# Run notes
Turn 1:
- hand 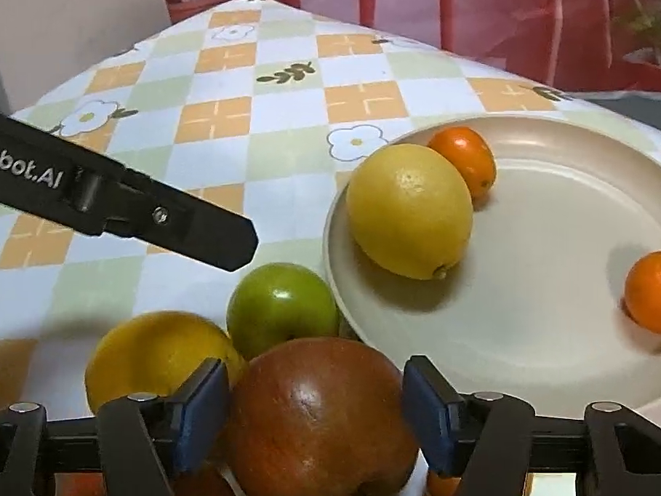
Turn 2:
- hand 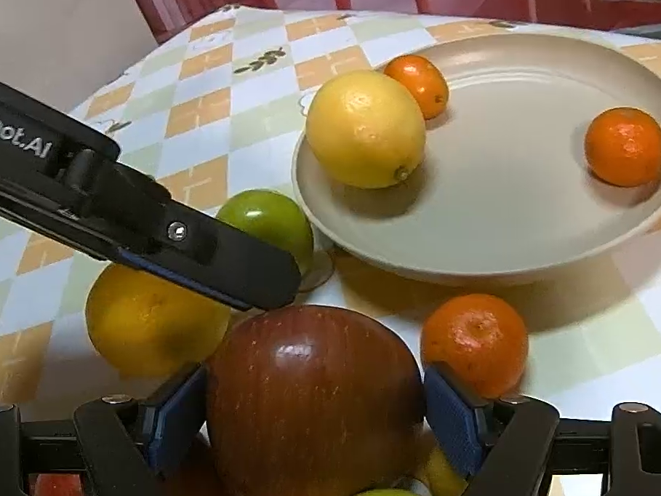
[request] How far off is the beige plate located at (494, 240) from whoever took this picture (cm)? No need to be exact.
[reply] about 22 cm
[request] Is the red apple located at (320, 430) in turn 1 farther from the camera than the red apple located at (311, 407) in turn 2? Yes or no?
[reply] yes
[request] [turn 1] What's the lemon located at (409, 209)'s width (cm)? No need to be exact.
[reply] about 6 cm
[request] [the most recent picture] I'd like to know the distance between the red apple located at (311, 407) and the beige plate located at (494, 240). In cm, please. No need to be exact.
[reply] about 13 cm
